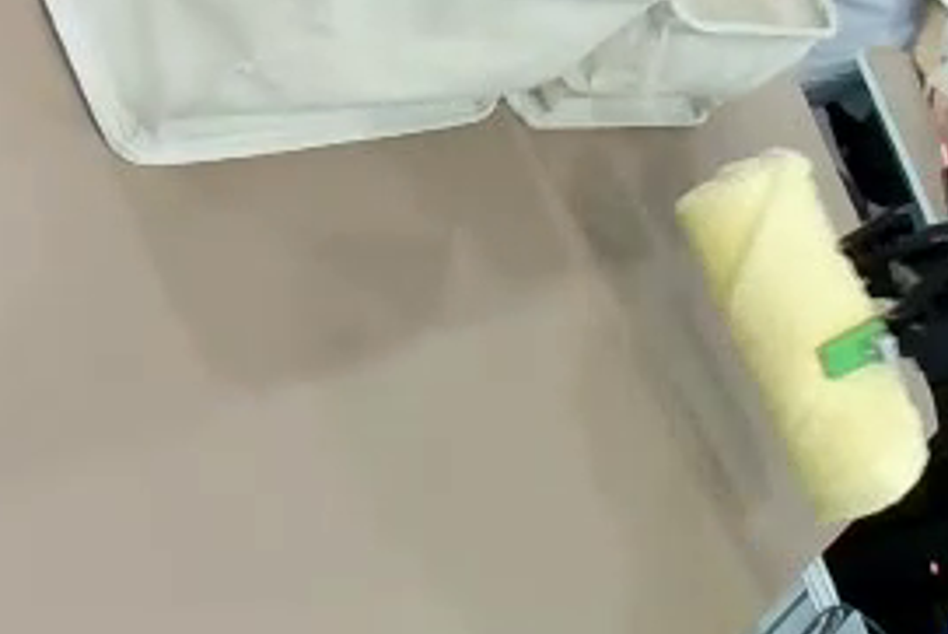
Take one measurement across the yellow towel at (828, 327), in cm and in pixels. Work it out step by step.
Real size ≈ 8.8 cm
Endpoints: (742, 367), (879, 304)
Apparent size = sqrt((879 - 742)^2 + (367 - 304)^2) = 151 px
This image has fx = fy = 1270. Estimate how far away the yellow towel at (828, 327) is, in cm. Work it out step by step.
Depth = focal length * real size / apparent size = 1270 * 8.8 / 151 = 74.0 cm
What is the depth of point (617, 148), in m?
0.793
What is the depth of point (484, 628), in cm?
53.1
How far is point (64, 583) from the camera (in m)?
0.372
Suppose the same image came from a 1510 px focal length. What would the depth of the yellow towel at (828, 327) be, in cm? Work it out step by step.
Depth = focal length * real size / apparent size = 1510 * 8.8 / 151 = 88.0 cm
